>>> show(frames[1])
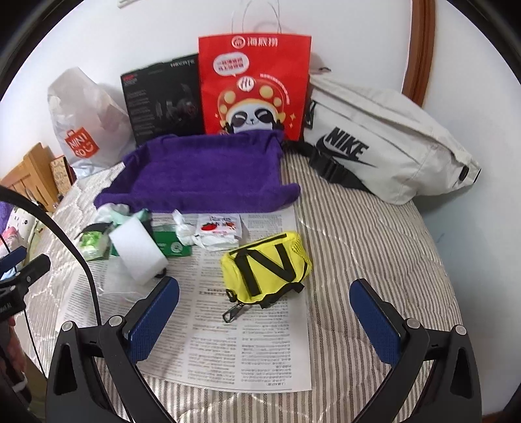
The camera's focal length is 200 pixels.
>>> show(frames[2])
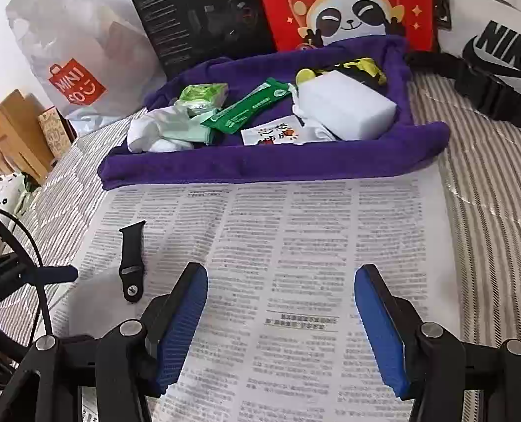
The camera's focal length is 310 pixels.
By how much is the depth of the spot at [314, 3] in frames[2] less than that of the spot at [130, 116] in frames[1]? 0.054 meters
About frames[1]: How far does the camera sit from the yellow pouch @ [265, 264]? Roughly 0.231 meters
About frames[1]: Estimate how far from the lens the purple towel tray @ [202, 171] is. Roughly 0.384 meters
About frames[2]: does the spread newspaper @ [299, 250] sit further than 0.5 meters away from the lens Nope
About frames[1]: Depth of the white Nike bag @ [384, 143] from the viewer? Roughly 0.286 meters
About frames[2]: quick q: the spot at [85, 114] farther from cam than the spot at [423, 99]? Yep
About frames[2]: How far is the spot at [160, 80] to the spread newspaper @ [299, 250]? Roughly 0.436 meters
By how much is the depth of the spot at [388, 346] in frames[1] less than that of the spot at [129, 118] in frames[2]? 0.441 meters
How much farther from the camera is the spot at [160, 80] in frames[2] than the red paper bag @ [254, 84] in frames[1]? 0.150 meters
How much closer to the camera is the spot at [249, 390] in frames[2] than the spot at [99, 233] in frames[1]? 0.060 meters
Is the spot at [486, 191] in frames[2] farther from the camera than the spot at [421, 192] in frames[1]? Nope
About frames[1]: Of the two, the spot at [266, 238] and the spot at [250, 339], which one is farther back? The spot at [266, 238]
